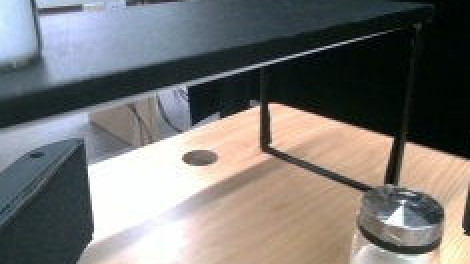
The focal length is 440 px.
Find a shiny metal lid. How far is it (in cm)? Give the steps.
Pixel: (401, 215)
Edge pixels: (360, 211), (442, 228)
Size in pixels = sqrt((442 - 360)^2 + (228 - 211)^2) = 84 px
Physical size: about 5.8 cm
Depth = focal length * physical size / size in pixels = 440 * 5.8 / 84 = 30.4 cm
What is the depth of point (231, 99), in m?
1.745
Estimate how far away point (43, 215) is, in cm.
7.5
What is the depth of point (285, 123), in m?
0.837
